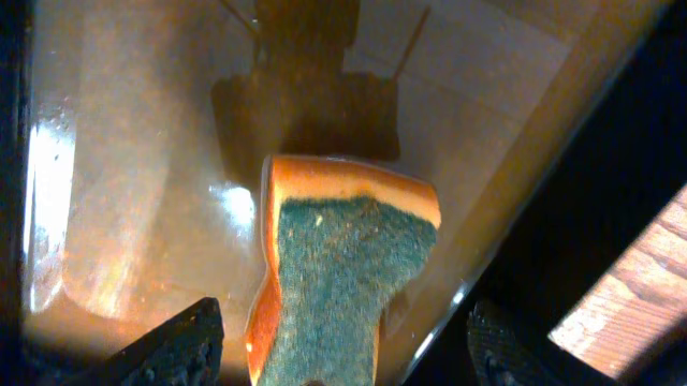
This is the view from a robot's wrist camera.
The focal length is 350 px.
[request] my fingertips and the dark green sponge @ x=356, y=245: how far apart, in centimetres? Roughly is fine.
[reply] 2 cm
